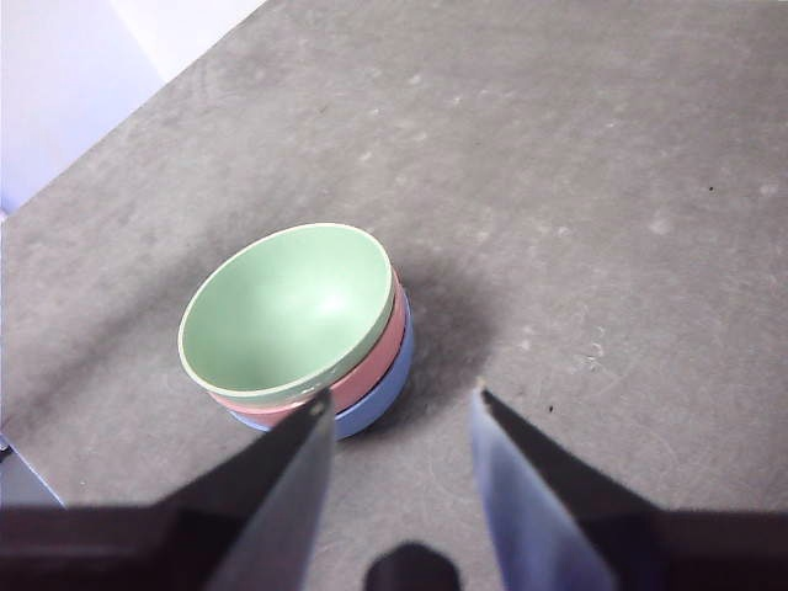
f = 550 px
> Left of the end effector or right of it, where's the green bowl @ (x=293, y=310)? Reply in plain English.
Compared with the jaws, the green bowl is off to the left.
> What is the forward (approach-axis) distance from the jaw tips to the green bowl? Answer in cm. Reply in plain English.
The along-axis distance from the fingertips to the green bowl works out to 30.0 cm.
